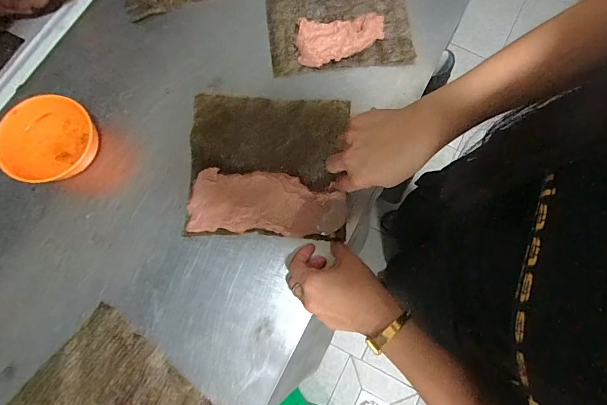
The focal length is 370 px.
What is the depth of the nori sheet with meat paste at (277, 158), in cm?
47.4
